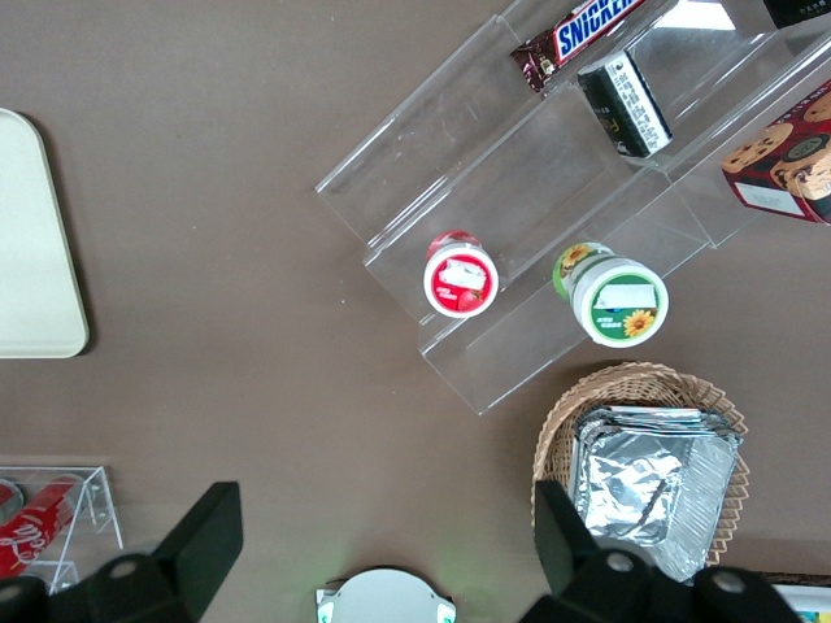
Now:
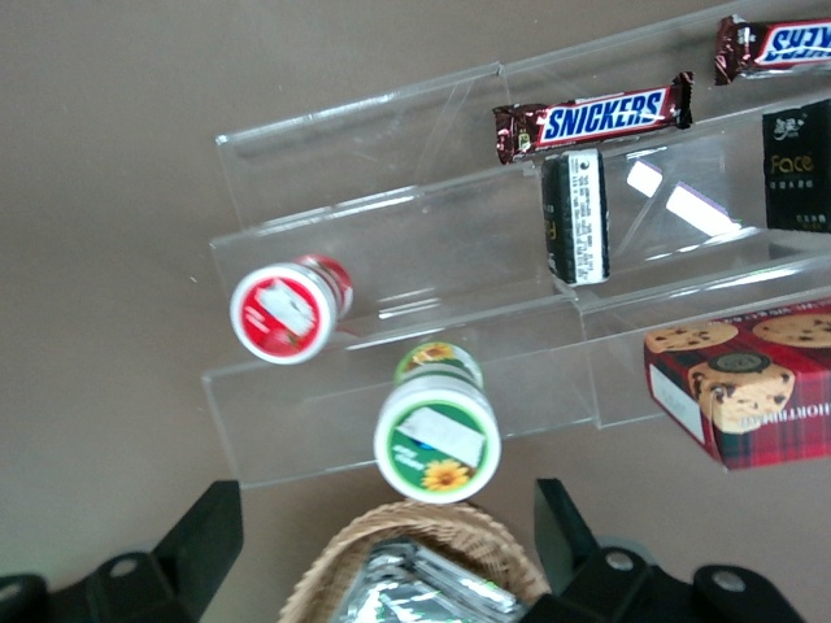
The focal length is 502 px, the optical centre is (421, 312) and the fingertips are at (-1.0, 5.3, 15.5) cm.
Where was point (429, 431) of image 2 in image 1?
[615, 299]
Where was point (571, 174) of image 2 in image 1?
[612, 78]
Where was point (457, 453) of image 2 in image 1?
[639, 304]
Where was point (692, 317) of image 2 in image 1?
[746, 131]
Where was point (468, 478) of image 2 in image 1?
[653, 316]
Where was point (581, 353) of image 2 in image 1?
[669, 202]
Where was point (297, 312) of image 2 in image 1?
[472, 274]
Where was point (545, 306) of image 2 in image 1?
[636, 182]
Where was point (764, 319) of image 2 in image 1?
[809, 106]
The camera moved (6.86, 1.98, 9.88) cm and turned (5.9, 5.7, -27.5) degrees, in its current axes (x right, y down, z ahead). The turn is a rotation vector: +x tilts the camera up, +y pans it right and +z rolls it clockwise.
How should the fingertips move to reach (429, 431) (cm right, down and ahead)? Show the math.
Same point in image 1: (615, 299)
Lens distortion: small
Without the rotation = (615, 299) rotated by (-5.9, -5.7, 27.5) degrees = (536, 426)
Parallax in x = 536 - 429 = 107 px
Pixels from centre = 536 - 421 = 115 px
Depth = (focal length × move right - pixels from centre × move ahead) / parallax = (502 × 6.86 - 115 × 9.88) / 107 = (3443.72 - 1136.2) / 107 = 2307.52 / 107 = 21.6 cm
Right of the camera = (x - centre x) × depth / focal length = (429 - 421) × 21.6 / 502 = 0.3 cm
Down from the camera = (y - centre y) × depth / focal length = (431 - 312) × 21.6 / 502 = 5.1 cm
Offset = (right, down, depth) - fingertips = (0.3, 5.1, 21.6) - (-1.0, 5.3, 15.5) = (1.3, -0.2, 6.1) cm
Would closing now pinch that exact spot? no
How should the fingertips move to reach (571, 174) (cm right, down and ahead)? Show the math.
Same point in image 1: (612, 78)
Lens distortion: small
Without the rotation = (612, 78) rotated by (-5.9, -5.7, 27.5) degrees = (621, 238)
Parallax in y = 238 - 174 = 64 px
Pixels from centre = 238 - 312 = -74 px
Depth = (focal length × move down - pixels from centre × move ahead) / parallax = (502 × 1.98 - (-74) × 9.88) / 64 = (993.96 - (-731.12)) / 64 = 1725.08 / 64 = 27.0 cm
Right of the camera = (x - centre x) × depth / focal length = (571 - 421) × 27.0 / 502 = 8.1 cm
Down from the camera = (y - centre y) × depth / focal length = (174 - 312) × 27.0 / 502 = -7.4 cm
Offset = (right, down, depth) - fingertips = (8.1, -7.4, 27.0) - (-1.0, 5.3, 15.5) = (9.1, -12.7, 11.5) cm
Would closing now pinch that exact spot? no
